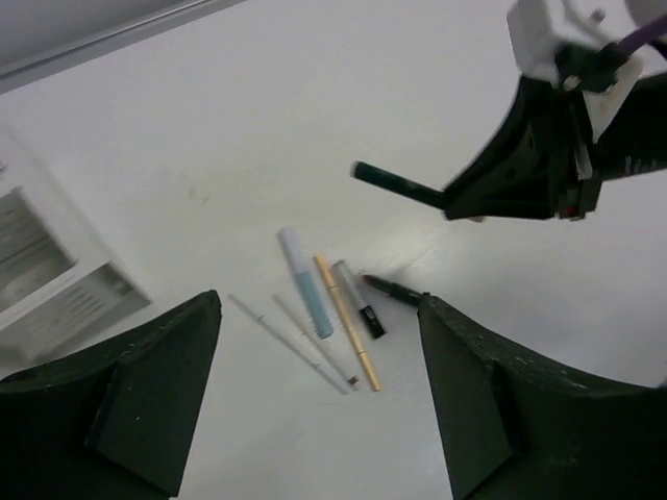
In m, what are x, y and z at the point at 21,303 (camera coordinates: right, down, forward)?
(-0.209, 0.035, 0.267)

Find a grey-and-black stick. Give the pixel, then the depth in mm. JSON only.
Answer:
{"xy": [362, 304], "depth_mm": 431}

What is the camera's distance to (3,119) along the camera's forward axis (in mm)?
446

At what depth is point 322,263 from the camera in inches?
17.32

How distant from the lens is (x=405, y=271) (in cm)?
45.5

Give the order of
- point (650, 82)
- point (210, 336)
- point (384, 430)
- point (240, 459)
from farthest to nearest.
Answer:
point (384, 430), point (240, 459), point (650, 82), point (210, 336)

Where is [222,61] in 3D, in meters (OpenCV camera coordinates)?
(-0.147, -0.240, 0.517)

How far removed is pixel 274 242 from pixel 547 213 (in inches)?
10.53

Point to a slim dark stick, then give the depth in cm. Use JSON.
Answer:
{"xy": [395, 291], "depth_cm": 43.4}

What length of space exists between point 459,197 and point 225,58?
0.37 meters

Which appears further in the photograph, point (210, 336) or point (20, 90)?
point (20, 90)

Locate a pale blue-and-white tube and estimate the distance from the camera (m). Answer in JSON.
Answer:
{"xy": [304, 284], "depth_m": 0.432}

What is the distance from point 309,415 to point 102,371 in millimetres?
339

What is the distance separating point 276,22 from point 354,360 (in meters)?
0.46

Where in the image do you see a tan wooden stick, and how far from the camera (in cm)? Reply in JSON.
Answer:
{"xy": [351, 334], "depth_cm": 41.9}

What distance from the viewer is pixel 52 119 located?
456mm

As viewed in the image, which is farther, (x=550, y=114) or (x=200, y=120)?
(x=200, y=120)

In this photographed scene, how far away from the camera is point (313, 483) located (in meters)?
0.37

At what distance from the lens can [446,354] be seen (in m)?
0.12

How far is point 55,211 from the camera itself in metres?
0.29

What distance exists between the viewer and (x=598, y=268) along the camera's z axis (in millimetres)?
495
